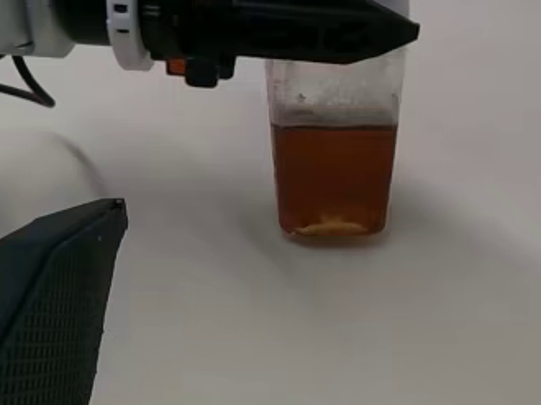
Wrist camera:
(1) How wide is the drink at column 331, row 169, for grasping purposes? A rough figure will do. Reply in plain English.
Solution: I'd put it at 5 centimetres.
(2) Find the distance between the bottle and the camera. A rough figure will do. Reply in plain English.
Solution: I'd say 27 centimetres.
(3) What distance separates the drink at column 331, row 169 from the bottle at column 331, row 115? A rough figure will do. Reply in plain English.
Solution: ~3 centimetres
